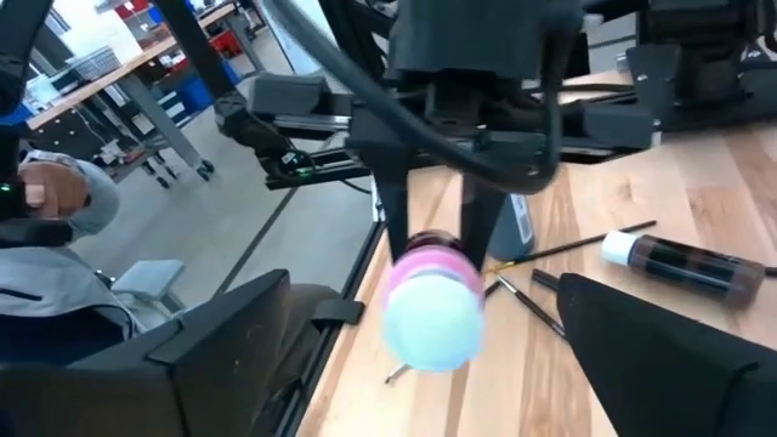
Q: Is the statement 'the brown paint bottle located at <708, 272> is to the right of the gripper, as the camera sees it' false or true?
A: true
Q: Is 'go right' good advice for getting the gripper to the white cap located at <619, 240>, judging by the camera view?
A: yes
